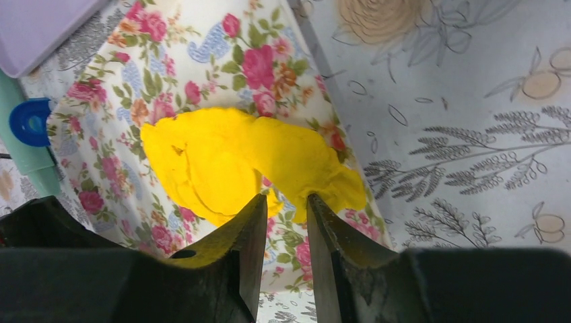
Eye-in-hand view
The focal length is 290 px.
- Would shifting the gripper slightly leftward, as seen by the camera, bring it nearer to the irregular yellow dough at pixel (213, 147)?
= yes
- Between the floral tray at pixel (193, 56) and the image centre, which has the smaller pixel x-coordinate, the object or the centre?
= the object
